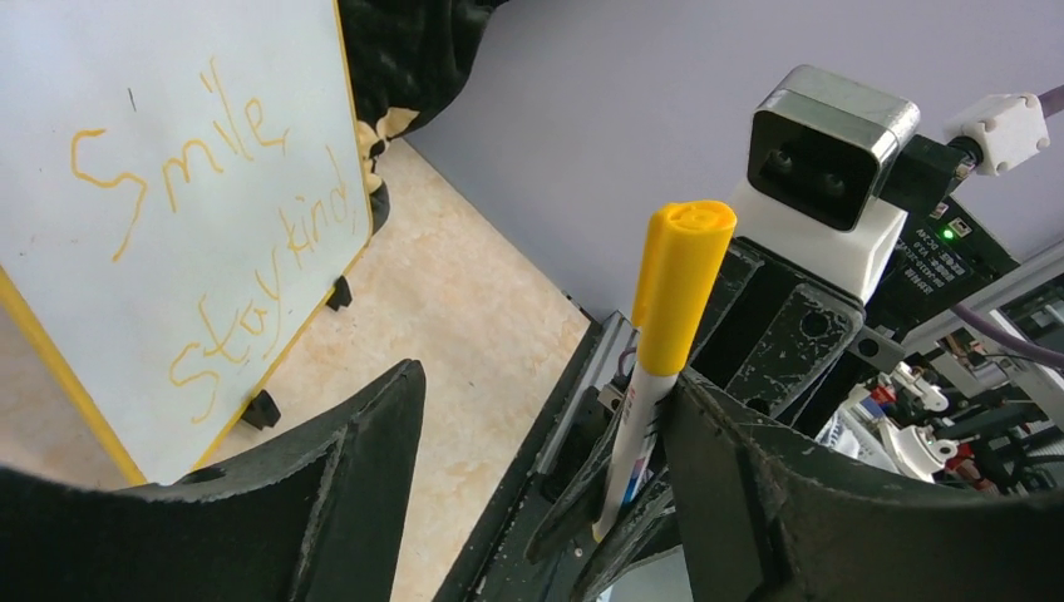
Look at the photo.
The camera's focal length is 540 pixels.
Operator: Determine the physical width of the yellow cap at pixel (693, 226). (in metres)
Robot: 0.013
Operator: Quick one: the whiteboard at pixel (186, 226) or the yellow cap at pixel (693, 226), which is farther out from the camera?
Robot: whiteboard
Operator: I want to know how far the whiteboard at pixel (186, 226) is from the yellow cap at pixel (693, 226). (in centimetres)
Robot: 33.8
